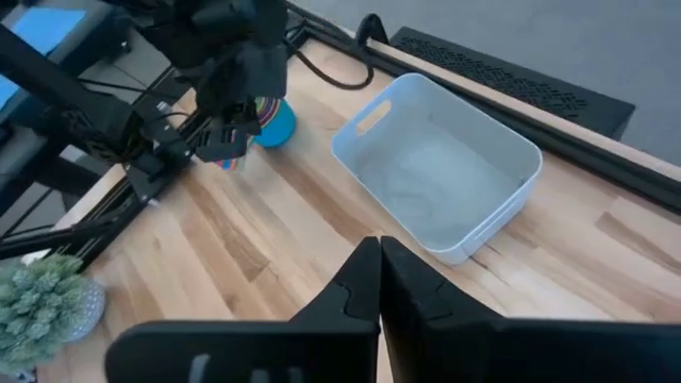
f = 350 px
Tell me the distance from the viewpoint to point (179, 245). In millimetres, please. 541
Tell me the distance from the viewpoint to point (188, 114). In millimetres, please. 679
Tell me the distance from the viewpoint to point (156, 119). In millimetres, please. 667
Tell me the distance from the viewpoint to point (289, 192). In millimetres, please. 503
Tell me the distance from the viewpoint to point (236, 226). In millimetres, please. 513
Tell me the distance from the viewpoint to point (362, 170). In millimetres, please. 465
